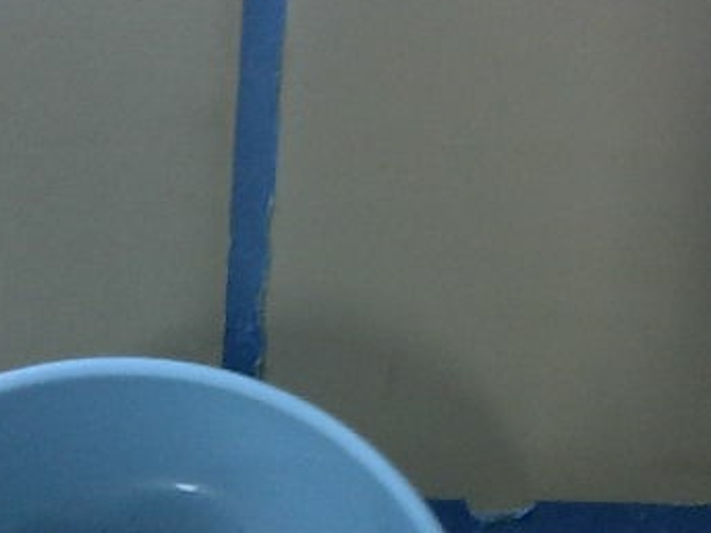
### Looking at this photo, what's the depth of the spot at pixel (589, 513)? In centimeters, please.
24.6 centimeters.

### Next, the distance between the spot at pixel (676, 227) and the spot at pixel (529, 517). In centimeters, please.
8.8 centimeters.

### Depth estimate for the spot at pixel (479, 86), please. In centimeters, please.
26.0 centimeters.

